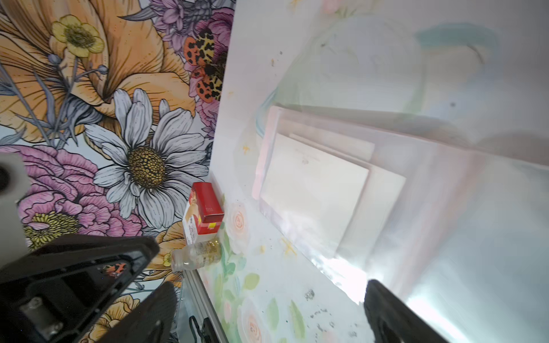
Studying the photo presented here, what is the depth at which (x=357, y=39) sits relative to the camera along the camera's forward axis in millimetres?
203

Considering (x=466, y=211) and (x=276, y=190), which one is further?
(x=276, y=190)

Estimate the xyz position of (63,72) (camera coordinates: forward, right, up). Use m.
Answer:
(0.353, -0.379, 0.184)

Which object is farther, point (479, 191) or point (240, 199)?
point (240, 199)

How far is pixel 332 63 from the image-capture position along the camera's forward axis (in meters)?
0.22

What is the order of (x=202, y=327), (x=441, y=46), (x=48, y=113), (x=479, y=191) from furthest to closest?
1. (x=202, y=327)
2. (x=48, y=113)
3. (x=441, y=46)
4. (x=479, y=191)

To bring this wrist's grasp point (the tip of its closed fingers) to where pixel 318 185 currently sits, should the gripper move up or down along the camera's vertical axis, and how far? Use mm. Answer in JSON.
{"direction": "up", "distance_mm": 43}

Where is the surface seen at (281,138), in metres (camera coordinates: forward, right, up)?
(0.279, 0.017, 0.055)

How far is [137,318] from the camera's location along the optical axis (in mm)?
70

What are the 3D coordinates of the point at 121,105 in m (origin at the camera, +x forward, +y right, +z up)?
(0.415, -0.319, 0.149)

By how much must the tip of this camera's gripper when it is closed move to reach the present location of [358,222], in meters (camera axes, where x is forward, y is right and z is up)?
(0.087, 0.084, 0.012)

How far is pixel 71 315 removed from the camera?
14.0 cm

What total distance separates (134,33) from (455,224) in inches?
22.30

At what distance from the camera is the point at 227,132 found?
421mm

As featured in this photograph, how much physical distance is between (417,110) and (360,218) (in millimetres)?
99

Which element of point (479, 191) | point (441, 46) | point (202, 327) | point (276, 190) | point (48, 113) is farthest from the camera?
point (202, 327)

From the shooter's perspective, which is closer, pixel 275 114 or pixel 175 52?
pixel 275 114

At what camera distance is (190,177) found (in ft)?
1.79

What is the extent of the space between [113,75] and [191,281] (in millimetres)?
524

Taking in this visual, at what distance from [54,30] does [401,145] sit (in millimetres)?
554

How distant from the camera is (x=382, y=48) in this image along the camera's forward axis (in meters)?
0.18

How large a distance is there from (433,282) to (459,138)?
0.332 feet

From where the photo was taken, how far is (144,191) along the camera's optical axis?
1.614ft

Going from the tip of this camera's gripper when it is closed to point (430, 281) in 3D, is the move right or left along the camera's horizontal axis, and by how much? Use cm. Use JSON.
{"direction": "right", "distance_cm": 12.1}

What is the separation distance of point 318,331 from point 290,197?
0.507 feet

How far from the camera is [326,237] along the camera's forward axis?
0.21m

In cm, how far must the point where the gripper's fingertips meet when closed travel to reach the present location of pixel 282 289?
21.4
